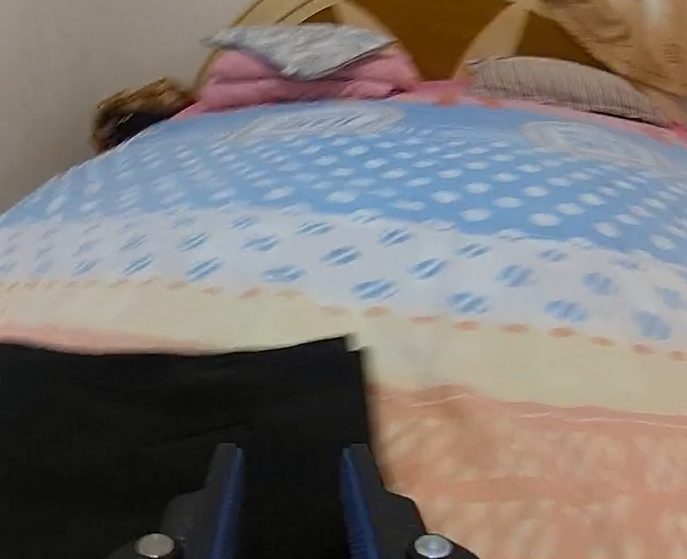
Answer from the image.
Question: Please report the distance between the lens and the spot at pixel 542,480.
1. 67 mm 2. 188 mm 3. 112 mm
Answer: 2.

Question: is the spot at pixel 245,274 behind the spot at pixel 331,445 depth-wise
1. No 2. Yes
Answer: 2.

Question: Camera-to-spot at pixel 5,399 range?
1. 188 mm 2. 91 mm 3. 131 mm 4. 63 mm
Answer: 1.

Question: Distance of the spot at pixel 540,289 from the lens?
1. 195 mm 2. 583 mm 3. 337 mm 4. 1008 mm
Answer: 3.

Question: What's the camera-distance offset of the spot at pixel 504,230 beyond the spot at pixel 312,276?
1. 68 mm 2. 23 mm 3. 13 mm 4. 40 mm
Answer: 1.

